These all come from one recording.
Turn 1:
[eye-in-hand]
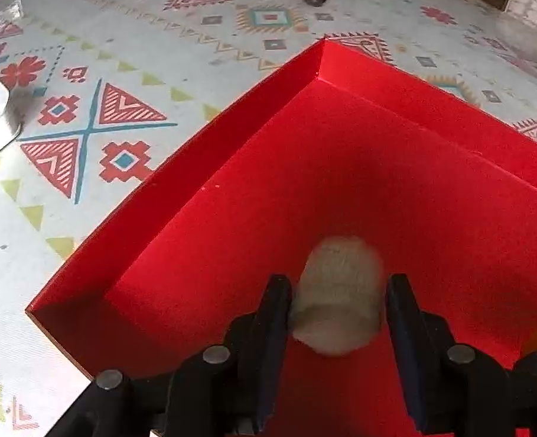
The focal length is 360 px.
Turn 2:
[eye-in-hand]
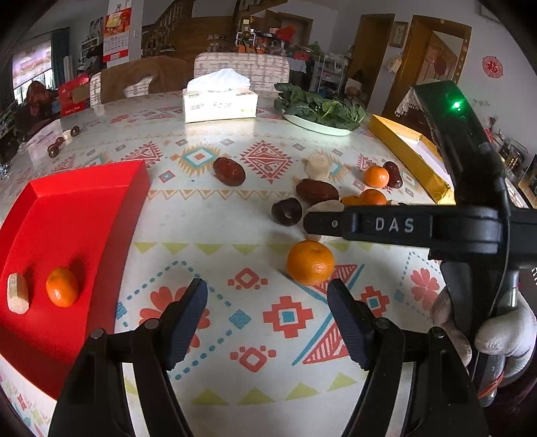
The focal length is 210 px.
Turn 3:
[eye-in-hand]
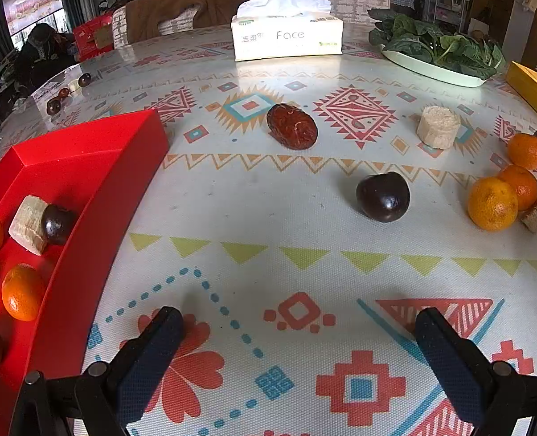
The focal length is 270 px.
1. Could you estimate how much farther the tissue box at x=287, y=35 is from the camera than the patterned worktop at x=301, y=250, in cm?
Approx. 14.9 cm.
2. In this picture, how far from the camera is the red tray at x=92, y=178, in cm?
Approx. 18.9 cm.
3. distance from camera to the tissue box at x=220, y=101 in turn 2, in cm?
Approx. 31.7 cm.
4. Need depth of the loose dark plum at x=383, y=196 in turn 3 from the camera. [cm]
Approx. 12.7 cm.
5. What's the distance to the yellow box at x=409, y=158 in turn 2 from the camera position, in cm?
Approx. 34.5 cm.
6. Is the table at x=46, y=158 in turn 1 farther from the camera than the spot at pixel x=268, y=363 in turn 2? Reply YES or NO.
YES.
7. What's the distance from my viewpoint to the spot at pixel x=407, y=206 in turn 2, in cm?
Approx. 7.7 cm.
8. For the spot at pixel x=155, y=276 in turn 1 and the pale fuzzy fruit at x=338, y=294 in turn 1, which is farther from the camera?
The spot at pixel x=155, y=276 in turn 1.
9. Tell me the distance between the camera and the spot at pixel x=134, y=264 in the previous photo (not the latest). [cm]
Approx. 15.0 cm.
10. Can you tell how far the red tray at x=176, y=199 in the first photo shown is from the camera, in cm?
Approx. 16.7 cm.
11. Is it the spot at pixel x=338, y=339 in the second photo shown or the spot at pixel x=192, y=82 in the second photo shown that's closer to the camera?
The spot at pixel x=338, y=339 in the second photo shown.
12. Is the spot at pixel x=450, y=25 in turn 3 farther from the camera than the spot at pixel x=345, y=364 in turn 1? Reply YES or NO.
YES.
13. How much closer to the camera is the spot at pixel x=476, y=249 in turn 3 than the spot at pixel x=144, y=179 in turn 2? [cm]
6.9 cm.
